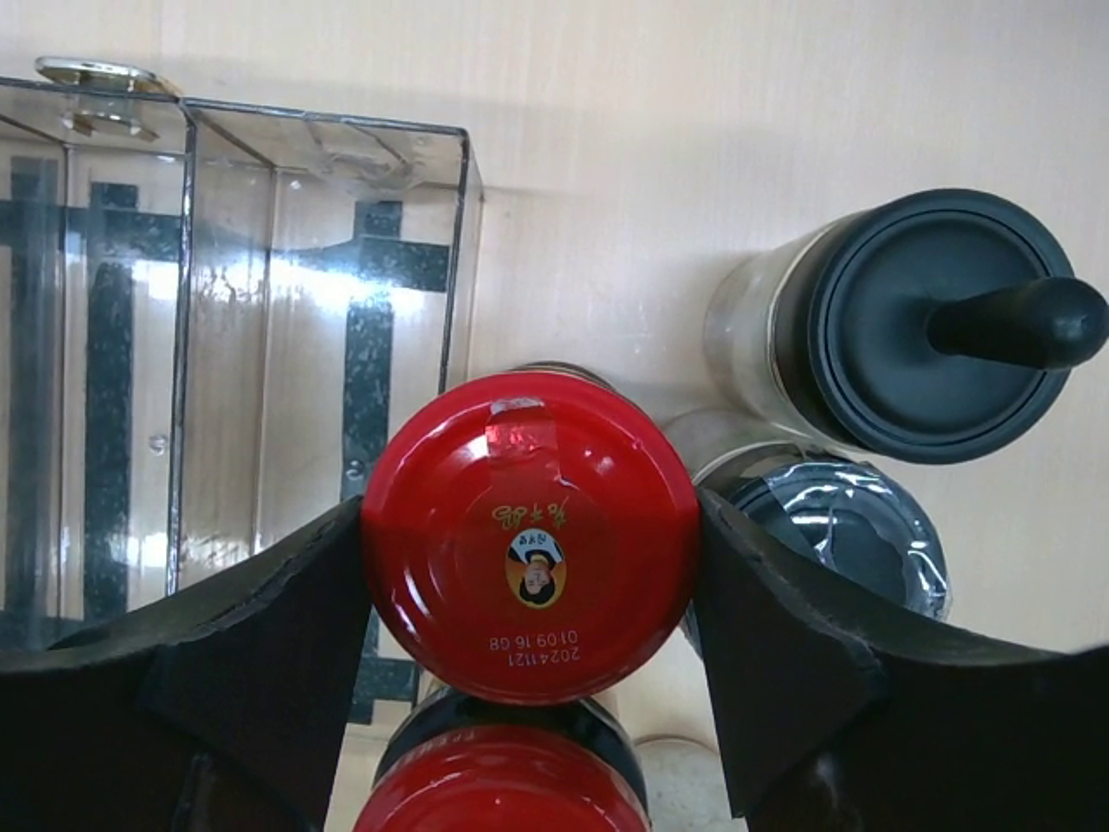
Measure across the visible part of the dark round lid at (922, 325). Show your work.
Actual size ≈ 6.0 cm
Edge pixels: (915, 461), (929, 191)
Size in pixels = √((929 - 915)² + (461 - 191)²) = 270 px
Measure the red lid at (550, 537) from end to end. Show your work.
Actual size ≈ 6.3 cm
Edge pixels: (364, 537), (697, 537)
Size in pixels = 697 - 364 = 333 px
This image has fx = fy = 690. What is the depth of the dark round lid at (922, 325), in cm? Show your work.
Depth = focal length × actual size / size in pixels = 690 × 6.0 / 270 = 15.3 cm
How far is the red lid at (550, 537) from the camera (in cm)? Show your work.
Depth = focal length × actual size / size in pixels = 690 × 6.3 / 333 = 13.1 cm
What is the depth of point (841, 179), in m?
0.25
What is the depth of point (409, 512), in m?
0.13
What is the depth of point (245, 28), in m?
0.25
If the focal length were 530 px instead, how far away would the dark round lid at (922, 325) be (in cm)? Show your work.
Depth = focal length × actual size / size in pixels = 530 × 6.0 / 270 = 11.8 cm
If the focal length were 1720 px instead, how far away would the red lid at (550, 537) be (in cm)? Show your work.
Depth = focal length × actual size / size in pixels = 1720 × 6.3 / 333 = 32.5 cm
